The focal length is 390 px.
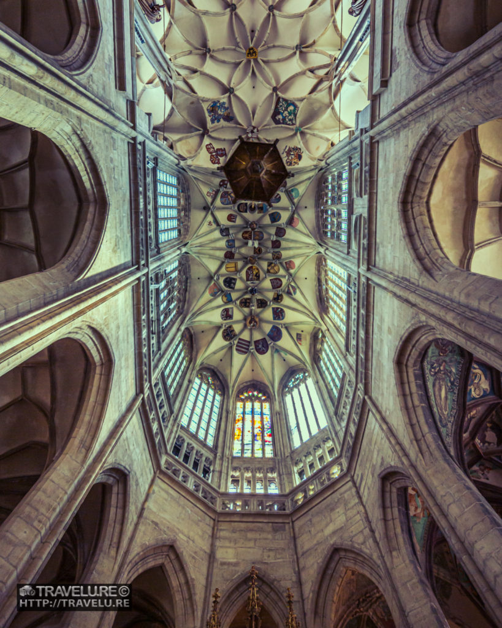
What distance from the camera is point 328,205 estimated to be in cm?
1755

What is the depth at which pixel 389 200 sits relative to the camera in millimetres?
9812

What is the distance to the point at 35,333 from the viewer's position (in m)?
5.96

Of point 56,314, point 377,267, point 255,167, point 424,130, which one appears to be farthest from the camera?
point 255,167

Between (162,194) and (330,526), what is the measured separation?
1268 cm

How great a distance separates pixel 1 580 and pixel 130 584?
17.4 ft

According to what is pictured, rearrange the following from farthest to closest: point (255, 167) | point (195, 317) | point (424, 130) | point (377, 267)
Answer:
1. point (195, 317)
2. point (255, 167)
3. point (377, 267)
4. point (424, 130)

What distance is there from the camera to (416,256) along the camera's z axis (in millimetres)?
8578

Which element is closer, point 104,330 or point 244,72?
point 104,330

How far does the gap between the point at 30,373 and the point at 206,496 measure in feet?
23.9

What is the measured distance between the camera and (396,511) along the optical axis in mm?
9766

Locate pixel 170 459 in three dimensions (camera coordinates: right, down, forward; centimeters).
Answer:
(-275, 496, 1338)

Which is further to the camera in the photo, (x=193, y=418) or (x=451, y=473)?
(x=193, y=418)

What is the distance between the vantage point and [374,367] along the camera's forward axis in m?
10.9

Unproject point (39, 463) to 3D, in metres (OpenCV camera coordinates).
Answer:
(-5.93, 4.20, 10.95)

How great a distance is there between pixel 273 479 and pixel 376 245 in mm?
10153

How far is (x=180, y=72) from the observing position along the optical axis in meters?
16.7

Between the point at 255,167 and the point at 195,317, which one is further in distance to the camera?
the point at 195,317

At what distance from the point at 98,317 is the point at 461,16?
9808 millimetres

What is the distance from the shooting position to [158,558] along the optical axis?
10.6 m

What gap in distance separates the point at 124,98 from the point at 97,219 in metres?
3.65

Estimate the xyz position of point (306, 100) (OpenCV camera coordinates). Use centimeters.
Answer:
(248, -962, 1759)

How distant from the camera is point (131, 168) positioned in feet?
35.6
